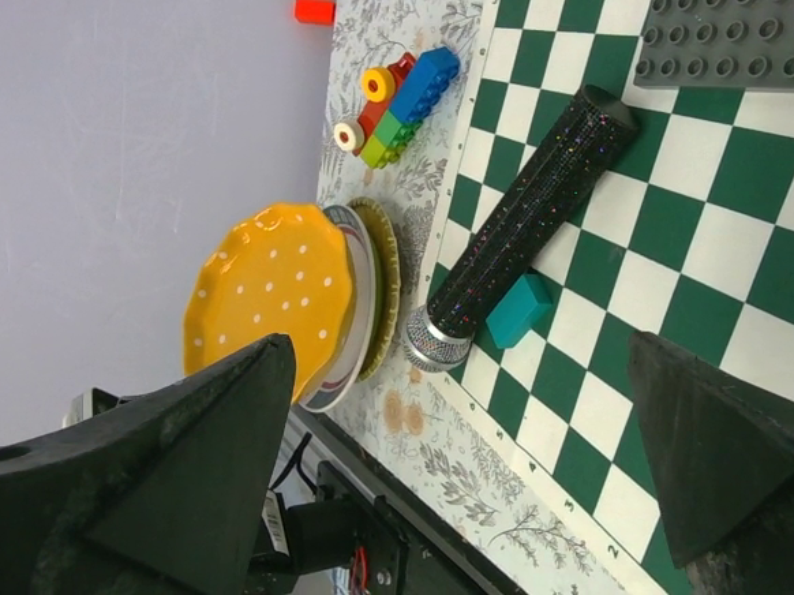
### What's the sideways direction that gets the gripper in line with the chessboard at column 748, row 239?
right

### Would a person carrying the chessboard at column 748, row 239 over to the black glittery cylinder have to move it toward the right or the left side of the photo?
left

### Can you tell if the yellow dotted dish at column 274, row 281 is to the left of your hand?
Yes.

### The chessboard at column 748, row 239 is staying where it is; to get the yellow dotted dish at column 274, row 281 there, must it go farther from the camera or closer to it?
closer

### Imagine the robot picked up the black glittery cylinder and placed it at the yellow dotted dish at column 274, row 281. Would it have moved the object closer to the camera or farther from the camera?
farther

